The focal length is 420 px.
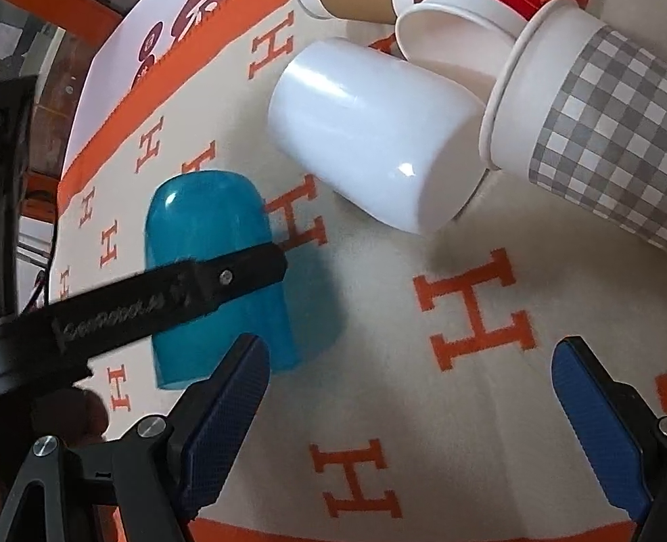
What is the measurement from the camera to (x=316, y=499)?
214 mm

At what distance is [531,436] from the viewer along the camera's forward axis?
0.152 meters

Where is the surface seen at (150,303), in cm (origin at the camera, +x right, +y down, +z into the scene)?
(-6.6, 1.2, 13.8)

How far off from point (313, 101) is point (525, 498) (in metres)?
0.199

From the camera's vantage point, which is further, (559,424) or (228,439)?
(559,424)

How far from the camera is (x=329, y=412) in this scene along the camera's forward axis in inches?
8.45

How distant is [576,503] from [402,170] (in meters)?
0.158

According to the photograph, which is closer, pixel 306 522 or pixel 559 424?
pixel 559 424

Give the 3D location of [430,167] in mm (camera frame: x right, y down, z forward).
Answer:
(34, -37, 142)

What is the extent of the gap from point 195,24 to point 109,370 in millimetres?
383

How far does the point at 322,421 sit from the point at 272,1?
1.090 ft

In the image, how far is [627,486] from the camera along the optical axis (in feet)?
0.201

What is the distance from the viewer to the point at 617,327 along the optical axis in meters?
0.136

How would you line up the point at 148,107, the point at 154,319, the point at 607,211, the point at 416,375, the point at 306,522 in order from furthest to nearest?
the point at 148,107, the point at 306,522, the point at 416,375, the point at 154,319, the point at 607,211

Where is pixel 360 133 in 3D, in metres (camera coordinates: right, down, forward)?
(0.010, -0.054, 0.158)

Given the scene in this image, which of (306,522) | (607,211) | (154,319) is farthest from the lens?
(306,522)

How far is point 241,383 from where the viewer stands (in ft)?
0.344

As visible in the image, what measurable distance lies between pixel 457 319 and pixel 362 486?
0.339 feet

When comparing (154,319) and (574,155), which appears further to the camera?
(154,319)

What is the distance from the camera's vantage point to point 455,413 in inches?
6.84

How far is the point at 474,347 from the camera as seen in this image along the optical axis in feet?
0.566

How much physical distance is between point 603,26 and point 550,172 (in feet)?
0.179

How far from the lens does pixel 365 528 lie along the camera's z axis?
0.634ft
